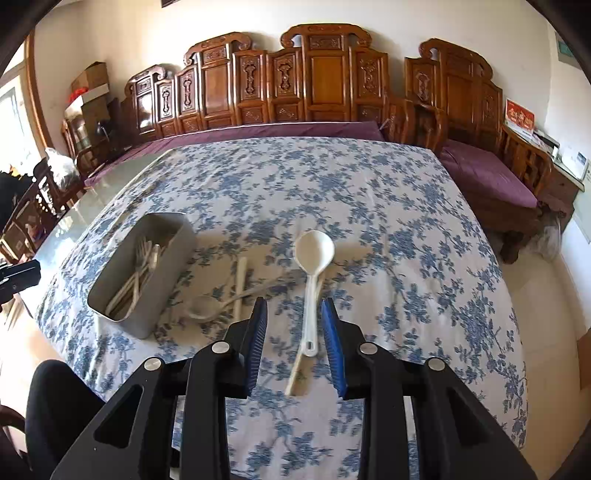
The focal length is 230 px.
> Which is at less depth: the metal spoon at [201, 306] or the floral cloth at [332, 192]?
metal spoon
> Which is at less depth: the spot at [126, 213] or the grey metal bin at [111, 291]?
grey metal bin at [111, 291]
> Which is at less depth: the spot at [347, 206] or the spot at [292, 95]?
spot at [347, 206]
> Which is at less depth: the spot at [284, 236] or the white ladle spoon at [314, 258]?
white ladle spoon at [314, 258]
